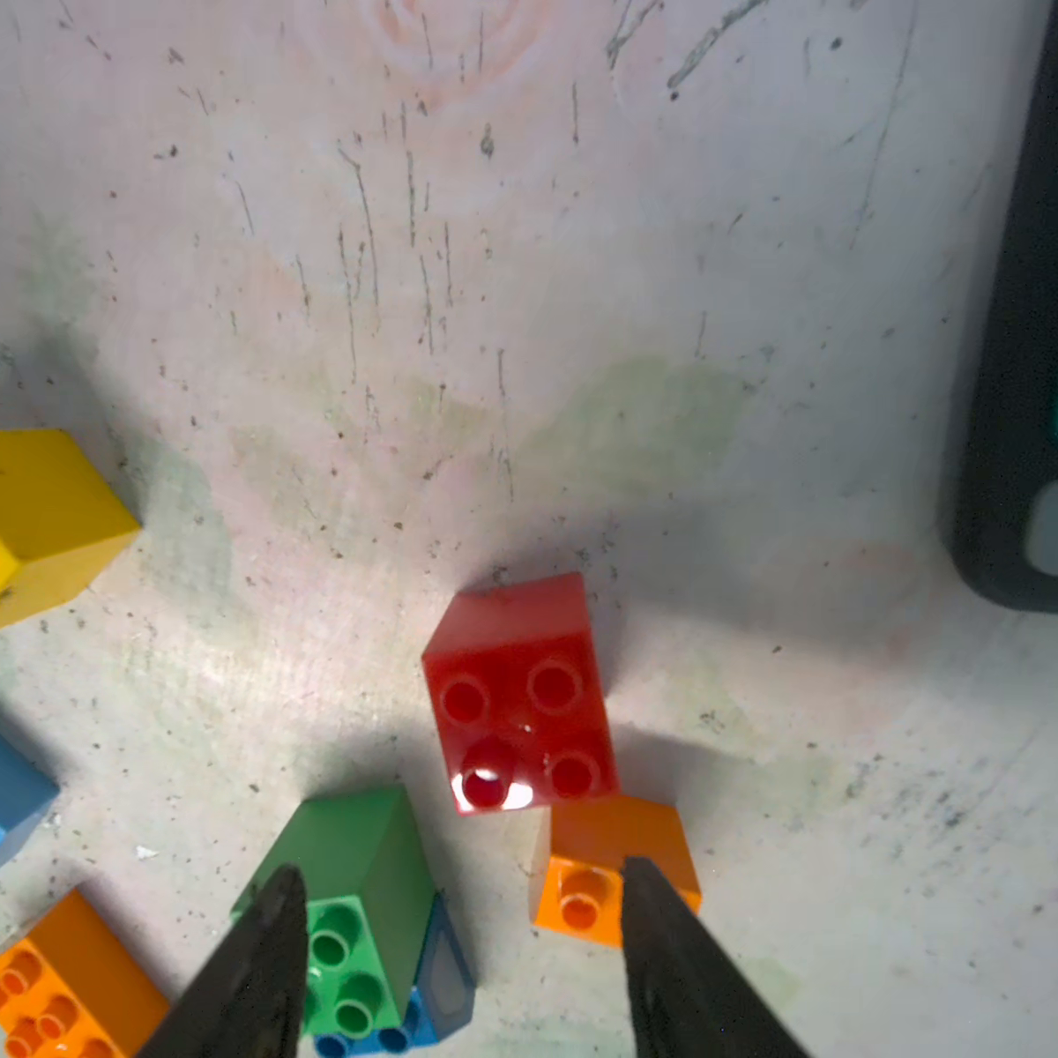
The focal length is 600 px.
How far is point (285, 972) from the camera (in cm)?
8.4
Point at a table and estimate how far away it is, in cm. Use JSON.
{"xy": [419, 321], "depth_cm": 13.9}
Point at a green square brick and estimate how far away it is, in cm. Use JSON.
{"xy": [362, 908], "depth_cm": 12.0}
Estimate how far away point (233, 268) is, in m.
0.14
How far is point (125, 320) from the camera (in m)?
0.15
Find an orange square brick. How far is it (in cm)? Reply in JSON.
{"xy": [602, 878], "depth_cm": 12.7}
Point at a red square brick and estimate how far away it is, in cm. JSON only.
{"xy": [519, 697], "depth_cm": 11.1}
